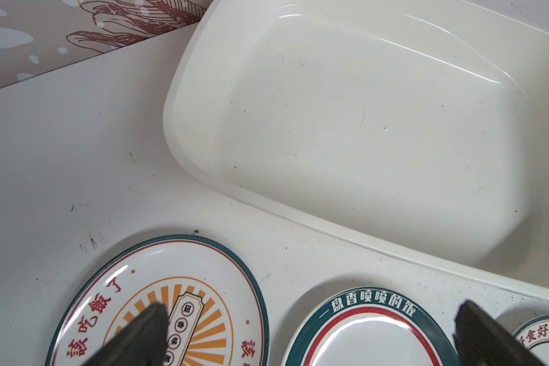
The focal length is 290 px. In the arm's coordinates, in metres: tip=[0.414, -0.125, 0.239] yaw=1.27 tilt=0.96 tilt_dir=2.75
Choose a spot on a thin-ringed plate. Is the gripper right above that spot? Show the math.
Thin-ringed plate: at (183, 271)
Where the gripper would land: (280, 315)
Error right in the image ≈ -0.096 m
Error up in the image ≈ 0.037 m
Image right, in the arm's axes = (cos(yaw), sin(yaw)) = (cos(1.27), sin(1.27)) = (0.296, 0.955)
Image up, in the arm's axes = (-sin(yaw), cos(yaw)) = (-0.955, 0.296)
Move = error right · image right + error up · image up = -0.096 · (0.296, 0.955) + 0.037 · (-0.955, 0.296) = (-0.064, -0.081) m
New position = tip + move = (0.414, -0.125) + (-0.064, -0.081) = (0.350, -0.206) m
Length of the move = √((-0.064)² + (-0.081)²) = 0.103 m
Lined up (within 0.02 m)? 0.103 ≥ 0.02, so no
